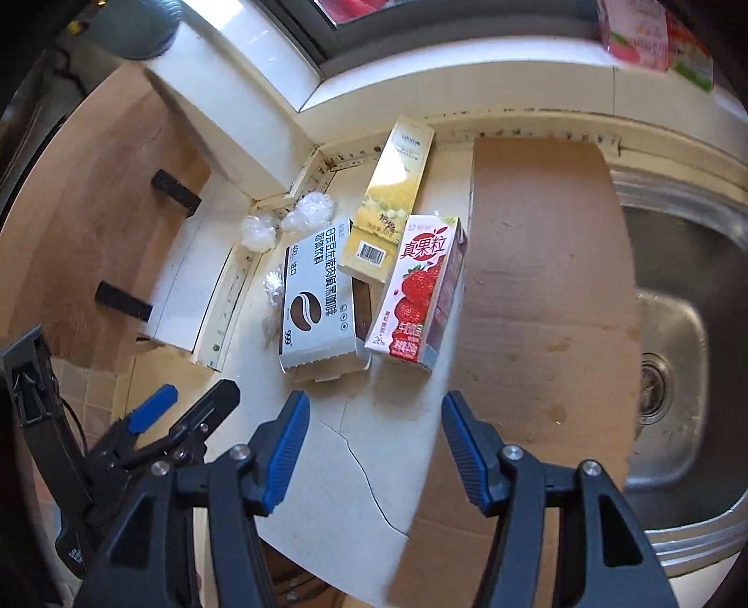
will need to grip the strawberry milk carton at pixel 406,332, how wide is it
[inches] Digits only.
2.2

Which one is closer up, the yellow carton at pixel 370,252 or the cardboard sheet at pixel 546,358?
cardboard sheet

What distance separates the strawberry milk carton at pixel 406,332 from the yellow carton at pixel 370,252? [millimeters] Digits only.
80

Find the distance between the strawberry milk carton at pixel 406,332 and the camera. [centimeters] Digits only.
22.1

